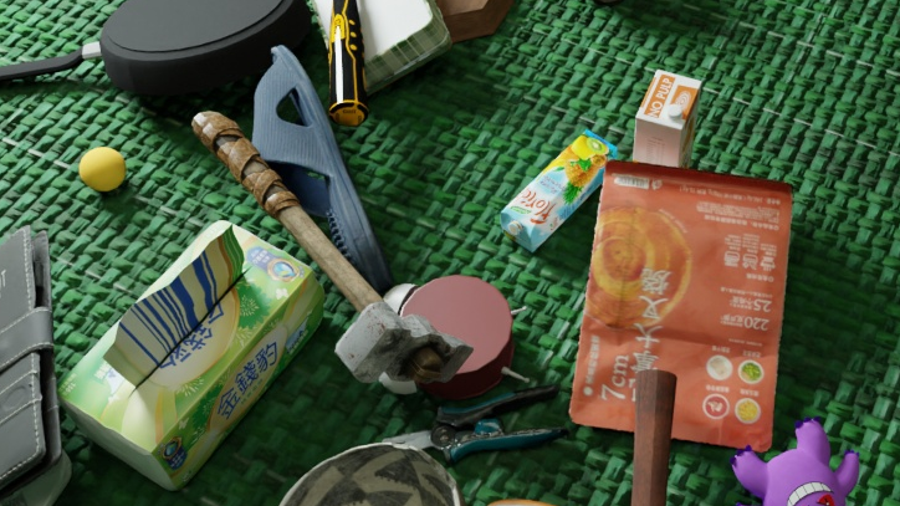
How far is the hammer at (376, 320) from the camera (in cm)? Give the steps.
Opposite edges: (191, 122), (454, 375)
Actual span across the line of sight ≈ 28.4 cm
Apparent span = √((454 - 191)² + (375 - 122)²) = 365 px
Focal length ≈ 1140 px
Depth = focal length · actual span / apparent span = 1140 · 28.4 / 365 = 88.7 cm
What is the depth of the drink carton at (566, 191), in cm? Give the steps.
Opposite edges: (511, 238), (609, 143)
Actual span across the line of sight ≈ 12.3 cm
Apparent span = √((609 - 511)² + (238 - 143)²) = 136 px
Depth = focal length · actual span / apparent span = 1140 · 12.3 / 136 = 103.1 cm
